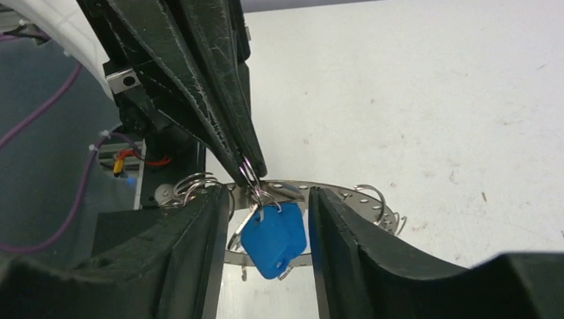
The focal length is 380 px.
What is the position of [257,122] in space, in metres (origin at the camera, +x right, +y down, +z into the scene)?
(-0.035, -0.053, 0.535)

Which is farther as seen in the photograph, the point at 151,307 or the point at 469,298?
the point at 151,307

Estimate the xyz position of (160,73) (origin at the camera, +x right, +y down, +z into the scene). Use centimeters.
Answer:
(-5.7, -4.0, 17.4)

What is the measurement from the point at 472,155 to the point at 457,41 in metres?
0.217

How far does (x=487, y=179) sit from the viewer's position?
47.5cm

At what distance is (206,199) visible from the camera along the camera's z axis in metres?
0.124

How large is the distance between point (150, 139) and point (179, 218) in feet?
1.294

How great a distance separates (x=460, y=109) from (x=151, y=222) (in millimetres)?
444

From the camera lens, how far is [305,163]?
1.630 ft

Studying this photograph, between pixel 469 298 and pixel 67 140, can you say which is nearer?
pixel 469 298

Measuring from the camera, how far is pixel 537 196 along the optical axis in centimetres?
46.1

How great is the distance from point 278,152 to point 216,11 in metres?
0.368

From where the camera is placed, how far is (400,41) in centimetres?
60.7

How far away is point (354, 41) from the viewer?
612 mm

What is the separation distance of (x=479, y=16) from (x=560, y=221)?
0.366m

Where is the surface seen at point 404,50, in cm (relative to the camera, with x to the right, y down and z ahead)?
(19.5, -17.5, 59.6)

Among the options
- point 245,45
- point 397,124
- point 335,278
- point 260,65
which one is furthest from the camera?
point 260,65

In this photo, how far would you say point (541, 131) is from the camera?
20.01 inches

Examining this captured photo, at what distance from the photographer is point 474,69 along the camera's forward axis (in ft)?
1.869

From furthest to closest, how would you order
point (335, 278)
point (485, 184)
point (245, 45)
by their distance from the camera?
point (485, 184)
point (245, 45)
point (335, 278)

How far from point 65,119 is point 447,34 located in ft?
2.019

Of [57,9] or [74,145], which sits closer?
[57,9]

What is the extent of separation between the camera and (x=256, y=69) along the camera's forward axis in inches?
23.17
